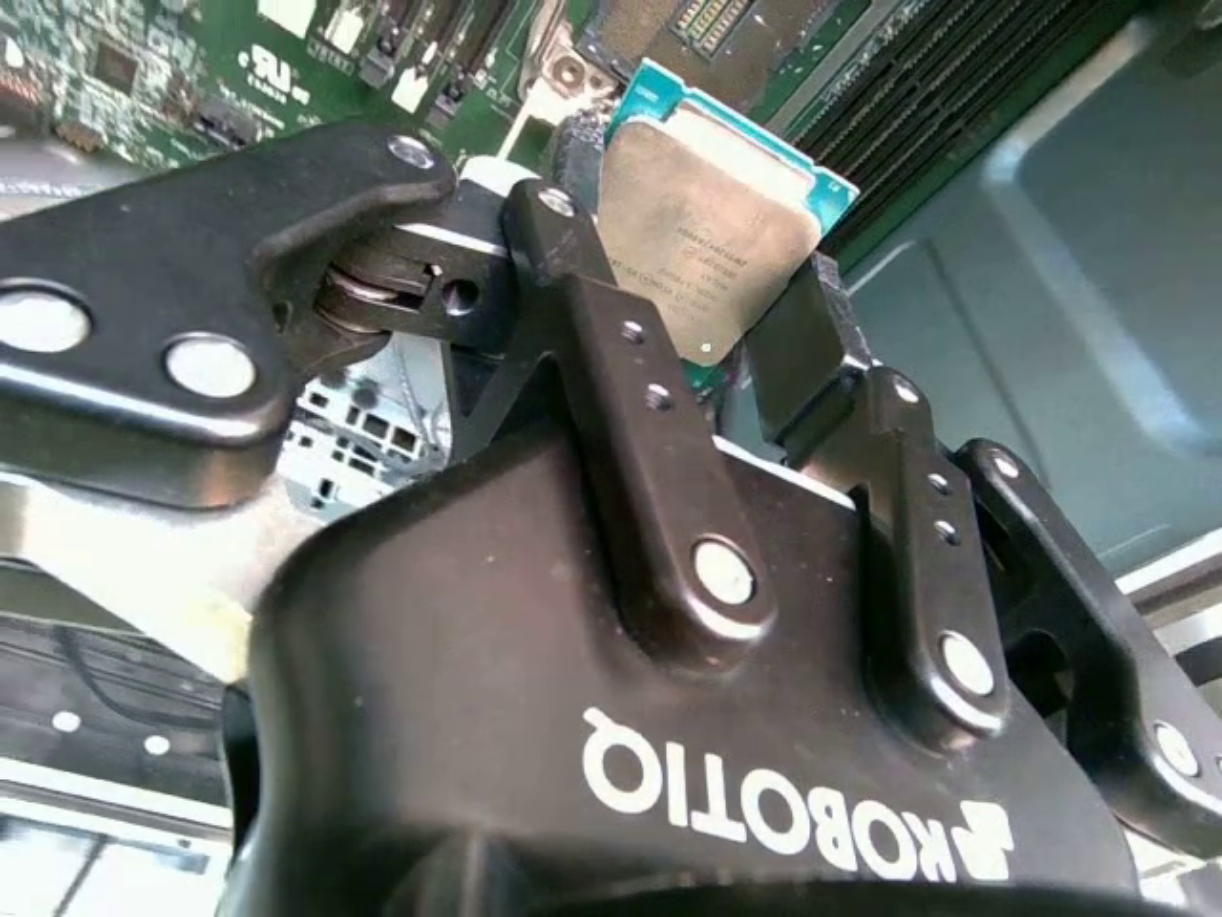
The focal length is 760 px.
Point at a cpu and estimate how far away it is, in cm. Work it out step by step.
Pixel: (711, 201)
Edges: (602, 167), (785, 281)
Span in pixels = √((785 - 602)² + (281 - 167)²) = 216 px
Physical span ≈ 4.6 cm
Depth = focal length × physical span / span in pixels = 760 × 4.6 / 216 = 16.2 cm
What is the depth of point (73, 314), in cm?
6.5
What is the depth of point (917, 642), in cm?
7.9
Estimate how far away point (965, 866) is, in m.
0.07
